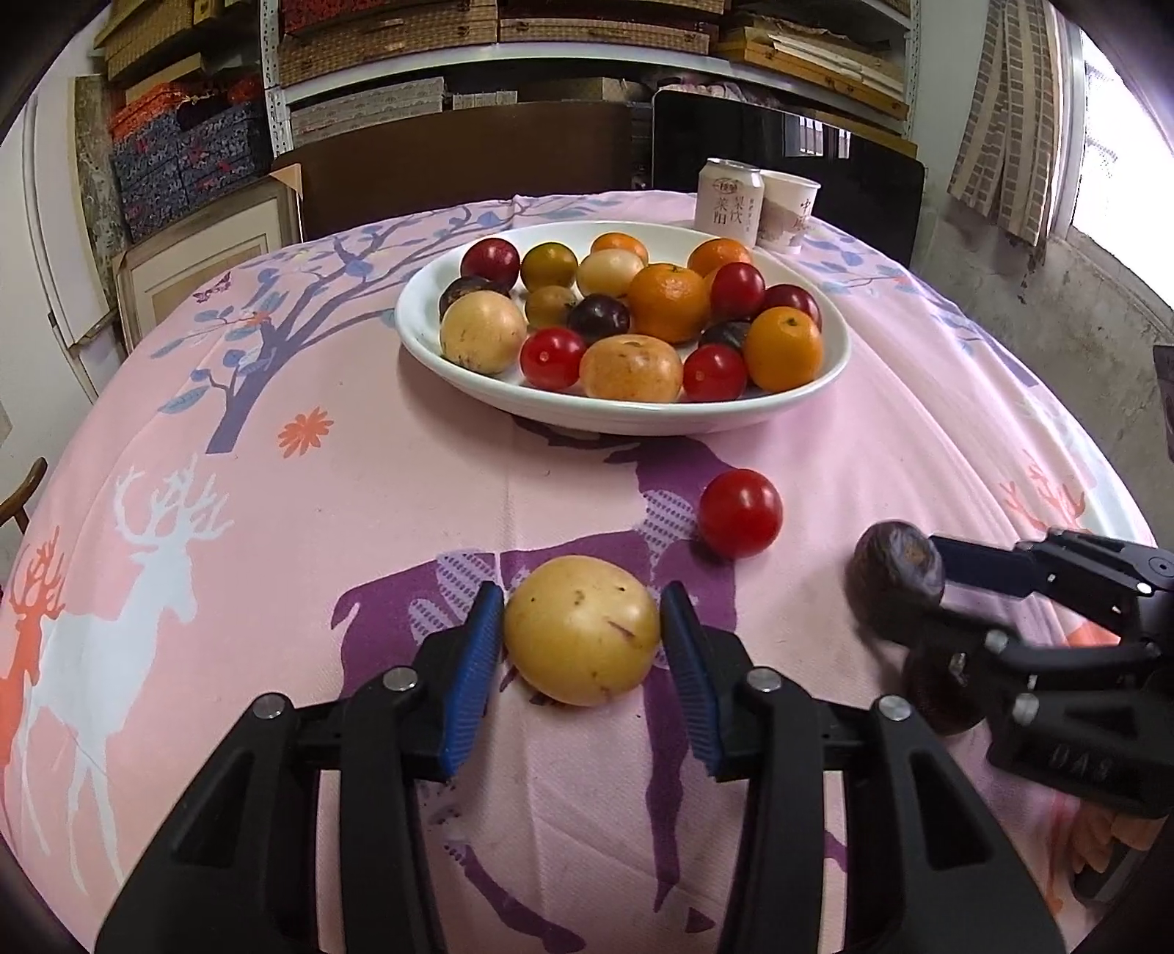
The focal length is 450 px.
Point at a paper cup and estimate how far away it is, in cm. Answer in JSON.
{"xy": [789, 200], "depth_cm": 35.0}
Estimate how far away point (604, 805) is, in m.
0.10
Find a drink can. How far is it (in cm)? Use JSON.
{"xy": [727, 187], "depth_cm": 33.6}
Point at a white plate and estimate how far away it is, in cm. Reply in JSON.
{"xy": [670, 243], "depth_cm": 31.5}
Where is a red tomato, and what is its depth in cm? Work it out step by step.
Position in the image: (739, 511)
Endpoints: (741, 469), (741, 558)
Size in the image = 558 - 469 = 89 px
Actual size ≈ 3.0 cm
Depth = focal length * actual size / size in the image = 450 * 3.0 / 89 = 15.2 cm
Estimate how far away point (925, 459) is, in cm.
18.9
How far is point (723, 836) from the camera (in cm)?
9.1
